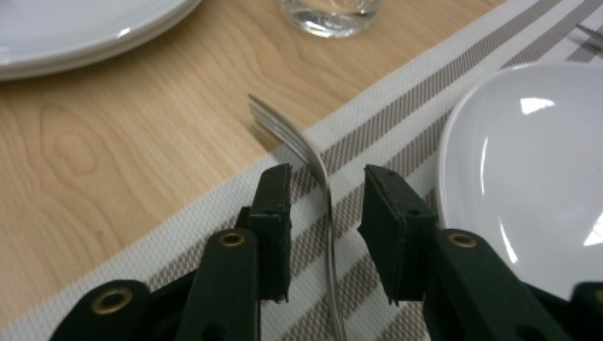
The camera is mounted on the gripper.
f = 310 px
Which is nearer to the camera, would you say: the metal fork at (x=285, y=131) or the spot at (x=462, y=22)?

The metal fork at (x=285, y=131)

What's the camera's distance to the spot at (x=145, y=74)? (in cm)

15.6 cm

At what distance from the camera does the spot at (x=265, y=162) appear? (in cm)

13.7 cm

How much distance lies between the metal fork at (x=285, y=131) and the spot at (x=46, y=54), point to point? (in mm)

100 mm

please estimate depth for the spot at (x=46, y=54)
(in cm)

12.2 cm

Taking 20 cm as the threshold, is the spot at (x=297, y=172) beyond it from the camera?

No

